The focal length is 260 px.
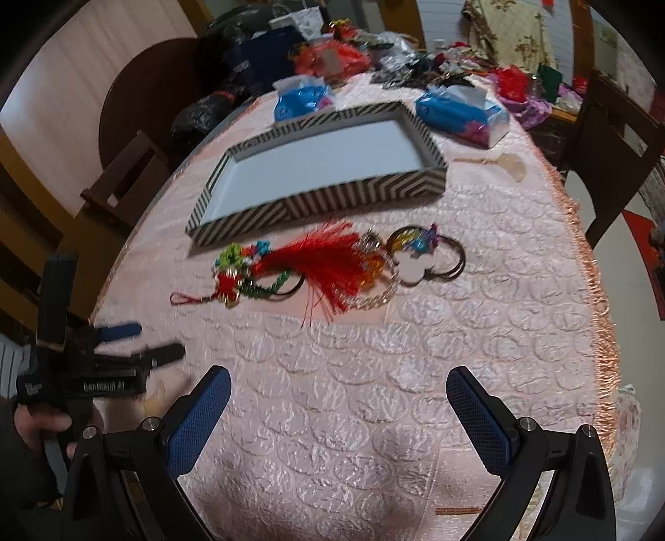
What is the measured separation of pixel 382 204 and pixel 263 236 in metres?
0.143

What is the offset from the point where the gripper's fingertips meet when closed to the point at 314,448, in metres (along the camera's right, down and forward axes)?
(-0.017, 0.079, 0.039)

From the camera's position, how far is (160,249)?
36.5 centimetres

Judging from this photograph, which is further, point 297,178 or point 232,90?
point 232,90

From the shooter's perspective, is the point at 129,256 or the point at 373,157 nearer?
the point at 373,157

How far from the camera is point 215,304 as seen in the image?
264mm

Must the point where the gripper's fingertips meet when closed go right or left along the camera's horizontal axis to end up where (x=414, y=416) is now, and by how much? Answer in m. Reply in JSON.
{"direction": "right", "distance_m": 0.056}

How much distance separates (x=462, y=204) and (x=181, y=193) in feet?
1.713

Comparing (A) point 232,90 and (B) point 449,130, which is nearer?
(B) point 449,130

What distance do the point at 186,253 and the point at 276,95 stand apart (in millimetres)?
673

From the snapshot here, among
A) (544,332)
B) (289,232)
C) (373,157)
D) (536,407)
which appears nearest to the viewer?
(536,407)

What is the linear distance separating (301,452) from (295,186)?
310mm

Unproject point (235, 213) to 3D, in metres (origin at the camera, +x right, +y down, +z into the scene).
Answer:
(-0.114, -0.094, 0.272)

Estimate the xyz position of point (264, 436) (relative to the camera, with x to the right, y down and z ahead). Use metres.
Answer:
(-0.057, 0.115, 0.182)

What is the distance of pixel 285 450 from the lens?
0.173 metres

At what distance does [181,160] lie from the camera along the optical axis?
0.807 m

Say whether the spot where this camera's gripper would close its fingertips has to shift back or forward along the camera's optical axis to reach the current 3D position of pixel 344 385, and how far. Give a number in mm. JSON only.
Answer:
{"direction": "forward", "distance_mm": 60}

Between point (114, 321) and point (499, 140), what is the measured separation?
2.284ft

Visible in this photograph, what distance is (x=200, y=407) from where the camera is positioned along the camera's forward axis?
0.080 metres

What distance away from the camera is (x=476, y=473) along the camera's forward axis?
0.417 ft

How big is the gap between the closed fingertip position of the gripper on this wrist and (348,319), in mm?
87

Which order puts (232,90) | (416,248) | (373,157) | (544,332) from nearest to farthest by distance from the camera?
(544,332) → (416,248) → (373,157) → (232,90)

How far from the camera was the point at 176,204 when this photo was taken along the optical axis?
0.431 meters

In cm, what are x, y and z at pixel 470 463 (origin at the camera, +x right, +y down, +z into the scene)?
(9.5, 11.8, 13.3)

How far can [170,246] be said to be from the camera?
0.358 m

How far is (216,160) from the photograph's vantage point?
0.473 m

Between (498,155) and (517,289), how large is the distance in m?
0.217
